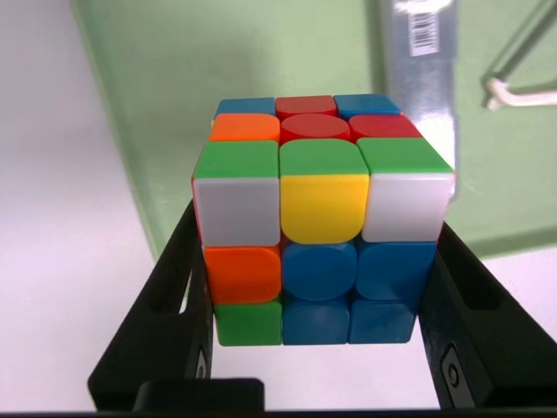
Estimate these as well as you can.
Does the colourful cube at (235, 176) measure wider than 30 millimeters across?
nope
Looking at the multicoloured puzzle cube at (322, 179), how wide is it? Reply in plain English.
About 60 millimeters across.
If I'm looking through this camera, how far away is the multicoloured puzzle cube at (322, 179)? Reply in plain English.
Maybe 85 millimeters.
